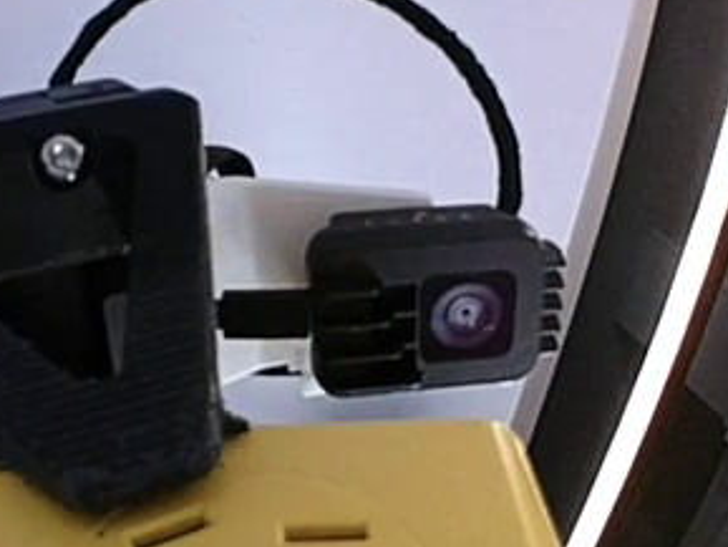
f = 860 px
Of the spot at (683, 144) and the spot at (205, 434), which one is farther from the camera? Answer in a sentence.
The spot at (683, 144) is deeper.

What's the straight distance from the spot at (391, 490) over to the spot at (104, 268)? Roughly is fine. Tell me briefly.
9 centimetres

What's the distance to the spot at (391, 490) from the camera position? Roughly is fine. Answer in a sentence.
It's 8 centimetres away.

